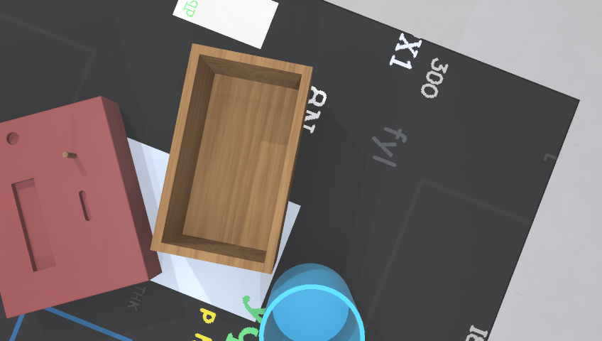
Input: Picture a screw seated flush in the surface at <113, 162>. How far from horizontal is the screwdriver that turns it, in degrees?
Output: 89°
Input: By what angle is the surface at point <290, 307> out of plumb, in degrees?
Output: 90°
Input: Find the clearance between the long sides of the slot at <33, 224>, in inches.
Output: 0.7 inches
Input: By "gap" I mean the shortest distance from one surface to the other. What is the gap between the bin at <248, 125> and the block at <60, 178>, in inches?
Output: 0.7 inches
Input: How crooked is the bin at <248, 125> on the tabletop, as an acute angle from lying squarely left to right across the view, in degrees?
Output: 79°
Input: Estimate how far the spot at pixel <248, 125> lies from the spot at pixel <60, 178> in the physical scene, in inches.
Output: 5.9 inches
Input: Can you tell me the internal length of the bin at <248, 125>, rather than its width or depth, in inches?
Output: 5.3 inches
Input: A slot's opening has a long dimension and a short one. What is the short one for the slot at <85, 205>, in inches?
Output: 0.2 inches
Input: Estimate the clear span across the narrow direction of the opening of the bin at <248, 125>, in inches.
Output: 2.9 inches
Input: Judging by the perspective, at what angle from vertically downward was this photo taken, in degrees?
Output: 1°
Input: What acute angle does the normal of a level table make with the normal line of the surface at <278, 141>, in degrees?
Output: 0°
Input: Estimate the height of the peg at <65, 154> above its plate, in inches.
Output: 0.7 inches
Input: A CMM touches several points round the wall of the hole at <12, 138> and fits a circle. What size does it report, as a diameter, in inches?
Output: 0.4 inches
